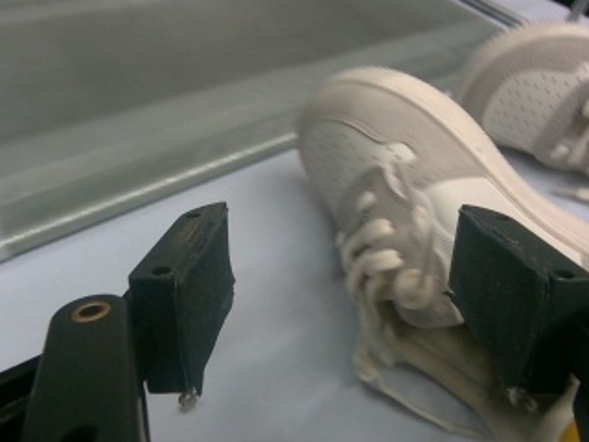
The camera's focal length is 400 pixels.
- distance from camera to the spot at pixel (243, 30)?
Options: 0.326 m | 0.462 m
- 0.326 m
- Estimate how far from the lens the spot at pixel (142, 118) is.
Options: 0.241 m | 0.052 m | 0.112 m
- 0.241 m
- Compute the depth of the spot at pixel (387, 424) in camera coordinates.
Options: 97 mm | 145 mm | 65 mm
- 145 mm
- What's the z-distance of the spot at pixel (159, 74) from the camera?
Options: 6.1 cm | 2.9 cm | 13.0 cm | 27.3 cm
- 27.3 cm
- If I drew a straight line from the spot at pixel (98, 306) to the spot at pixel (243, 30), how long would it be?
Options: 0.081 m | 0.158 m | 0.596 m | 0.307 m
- 0.307 m
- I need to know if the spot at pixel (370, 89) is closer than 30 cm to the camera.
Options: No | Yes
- Yes
